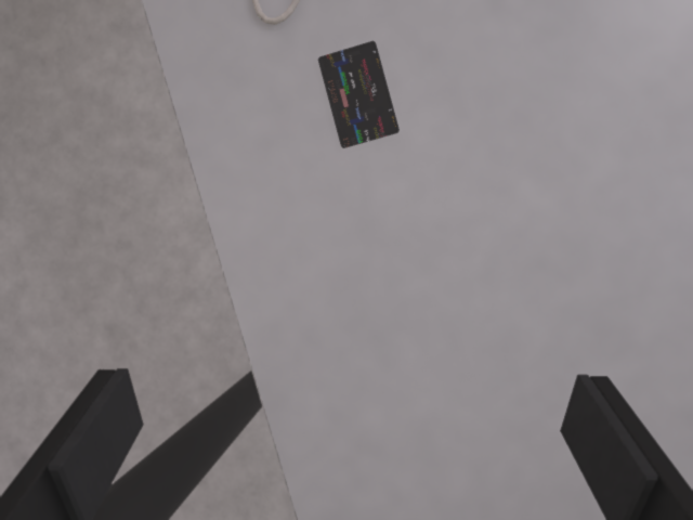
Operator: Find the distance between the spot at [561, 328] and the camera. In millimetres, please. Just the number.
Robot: 381
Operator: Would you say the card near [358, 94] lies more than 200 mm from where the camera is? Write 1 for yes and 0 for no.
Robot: 1
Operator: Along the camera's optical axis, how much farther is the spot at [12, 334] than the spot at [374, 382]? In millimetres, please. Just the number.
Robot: 1035
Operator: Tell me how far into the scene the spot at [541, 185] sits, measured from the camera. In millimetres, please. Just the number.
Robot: 384
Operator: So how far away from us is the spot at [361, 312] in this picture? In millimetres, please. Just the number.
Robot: 394
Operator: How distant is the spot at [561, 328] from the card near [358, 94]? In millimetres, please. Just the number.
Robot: 271
